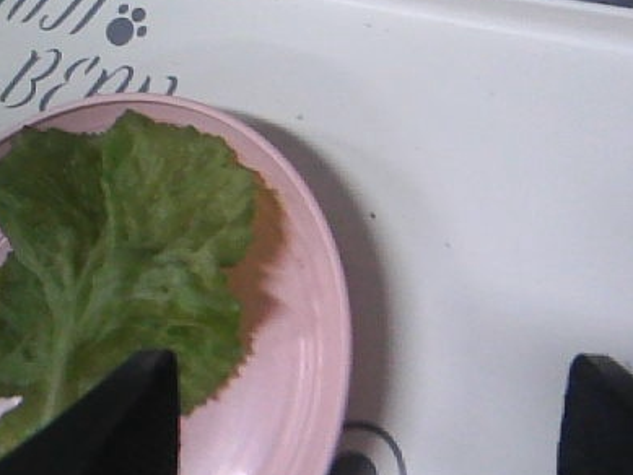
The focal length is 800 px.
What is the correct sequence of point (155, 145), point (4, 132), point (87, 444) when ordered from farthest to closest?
point (4, 132), point (155, 145), point (87, 444)

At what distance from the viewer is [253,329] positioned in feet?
0.942

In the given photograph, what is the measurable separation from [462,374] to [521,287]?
0.110 feet

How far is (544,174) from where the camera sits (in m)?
0.261

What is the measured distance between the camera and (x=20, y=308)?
30.7 centimetres

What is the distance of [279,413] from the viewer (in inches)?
10.86

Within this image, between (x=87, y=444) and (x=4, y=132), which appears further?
(x=4, y=132)

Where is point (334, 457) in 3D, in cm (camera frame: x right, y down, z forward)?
(0.6, 7.1, 26.1)

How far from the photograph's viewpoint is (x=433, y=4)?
0.294 metres

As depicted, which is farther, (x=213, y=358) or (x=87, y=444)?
(x=213, y=358)

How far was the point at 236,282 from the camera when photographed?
29.0 centimetres

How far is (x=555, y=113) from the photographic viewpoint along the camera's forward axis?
0.871 ft

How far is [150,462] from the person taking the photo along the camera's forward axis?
10.6 cm

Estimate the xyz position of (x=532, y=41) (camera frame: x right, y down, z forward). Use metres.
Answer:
(0.075, -0.069, 0.275)

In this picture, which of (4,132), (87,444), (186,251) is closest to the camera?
(87,444)

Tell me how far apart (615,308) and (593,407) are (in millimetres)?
148

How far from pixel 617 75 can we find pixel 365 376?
0.428ft

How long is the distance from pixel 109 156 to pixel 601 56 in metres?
0.180

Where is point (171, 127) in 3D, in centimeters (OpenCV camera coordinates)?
(-5.4, -4.1, 30.3)

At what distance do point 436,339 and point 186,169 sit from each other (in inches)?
4.30

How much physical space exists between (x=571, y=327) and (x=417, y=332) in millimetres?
50

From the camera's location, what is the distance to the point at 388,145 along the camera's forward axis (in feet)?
0.942
